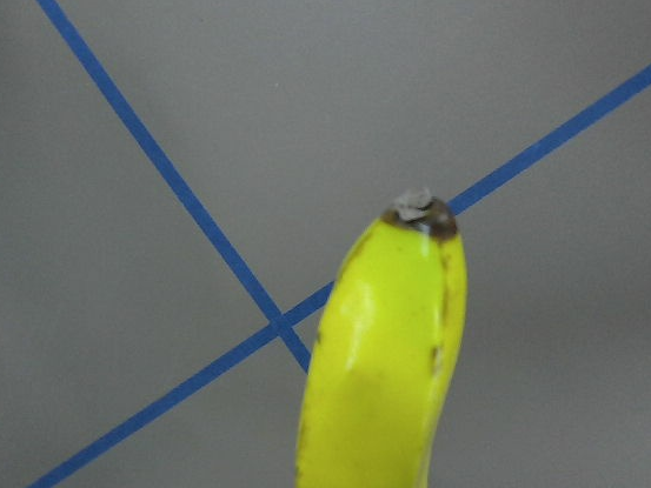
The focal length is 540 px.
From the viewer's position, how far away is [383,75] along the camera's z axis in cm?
33.4

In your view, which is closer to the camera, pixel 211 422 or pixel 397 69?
pixel 397 69

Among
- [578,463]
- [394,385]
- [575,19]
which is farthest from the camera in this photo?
[578,463]

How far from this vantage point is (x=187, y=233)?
35.0cm

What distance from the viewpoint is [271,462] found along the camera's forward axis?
362mm

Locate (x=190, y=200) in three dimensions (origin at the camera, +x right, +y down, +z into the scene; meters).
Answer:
(-0.087, -0.028, 0.347)

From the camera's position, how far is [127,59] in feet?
1.118

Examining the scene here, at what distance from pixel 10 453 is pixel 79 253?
5.99 inches

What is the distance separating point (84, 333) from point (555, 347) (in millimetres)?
306

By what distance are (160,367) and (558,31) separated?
0.327 m

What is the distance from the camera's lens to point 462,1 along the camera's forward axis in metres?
0.328

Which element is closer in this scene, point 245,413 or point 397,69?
point 397,69

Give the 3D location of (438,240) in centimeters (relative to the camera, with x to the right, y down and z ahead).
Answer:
(2.7, -0.1, 13.0)

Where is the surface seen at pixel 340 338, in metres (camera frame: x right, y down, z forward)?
(0.004, 0.022, 0.127)

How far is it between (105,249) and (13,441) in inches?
6.01

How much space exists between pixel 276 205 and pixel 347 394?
23.2 centimetres

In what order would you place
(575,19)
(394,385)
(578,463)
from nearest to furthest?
1. (394,385)
2. (575,19)
3. (578,463)

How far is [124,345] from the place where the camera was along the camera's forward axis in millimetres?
359

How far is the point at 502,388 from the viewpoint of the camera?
0.349 metres

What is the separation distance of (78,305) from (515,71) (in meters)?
0.316

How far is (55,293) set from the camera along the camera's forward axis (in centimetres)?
35.8

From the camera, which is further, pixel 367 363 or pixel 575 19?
pixel 575 19

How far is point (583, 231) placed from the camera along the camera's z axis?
13.28 inches
